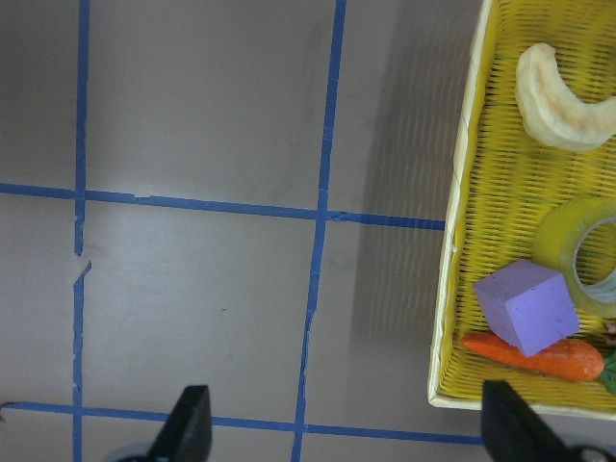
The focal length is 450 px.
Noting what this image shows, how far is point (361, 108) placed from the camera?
437mm

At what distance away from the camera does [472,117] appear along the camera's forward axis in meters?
0.382

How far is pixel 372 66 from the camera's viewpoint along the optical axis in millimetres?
430

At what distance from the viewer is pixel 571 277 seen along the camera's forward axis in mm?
409

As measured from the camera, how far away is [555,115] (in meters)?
0.392

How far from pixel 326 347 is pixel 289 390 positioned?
0.063 metres

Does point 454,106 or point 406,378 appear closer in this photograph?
point 454,106

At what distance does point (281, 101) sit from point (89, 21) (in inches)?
7.68

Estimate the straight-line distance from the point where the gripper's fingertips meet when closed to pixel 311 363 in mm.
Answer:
331

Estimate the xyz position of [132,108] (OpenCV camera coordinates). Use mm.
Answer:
(-172, -121, 435)

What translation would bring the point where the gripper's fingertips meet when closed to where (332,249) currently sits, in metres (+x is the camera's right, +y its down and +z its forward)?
(0.012, -0.040, 0.299)

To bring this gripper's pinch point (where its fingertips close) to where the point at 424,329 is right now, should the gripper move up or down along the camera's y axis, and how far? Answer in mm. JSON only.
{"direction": "down", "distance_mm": 46}

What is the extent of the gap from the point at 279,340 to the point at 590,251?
0.336 meters

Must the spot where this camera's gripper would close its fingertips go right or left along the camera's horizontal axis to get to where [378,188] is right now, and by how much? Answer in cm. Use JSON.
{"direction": "right", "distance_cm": 5.8}

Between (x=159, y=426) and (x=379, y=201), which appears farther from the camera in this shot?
(x=159, y=426)

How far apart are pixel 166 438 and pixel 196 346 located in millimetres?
379

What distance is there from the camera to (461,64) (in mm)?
432

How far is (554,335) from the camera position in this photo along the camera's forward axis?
0.403m

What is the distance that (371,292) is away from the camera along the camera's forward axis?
46.8 centimetres

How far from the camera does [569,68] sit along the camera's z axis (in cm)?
42.6

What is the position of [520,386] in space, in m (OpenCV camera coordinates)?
(0.205, 0.150, 0.434)

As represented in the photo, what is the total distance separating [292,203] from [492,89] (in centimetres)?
22.4

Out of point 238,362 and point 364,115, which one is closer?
point 364,115

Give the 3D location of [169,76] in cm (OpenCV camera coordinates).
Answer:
(-13.4, -15.0, 43.0)

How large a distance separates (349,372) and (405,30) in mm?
351
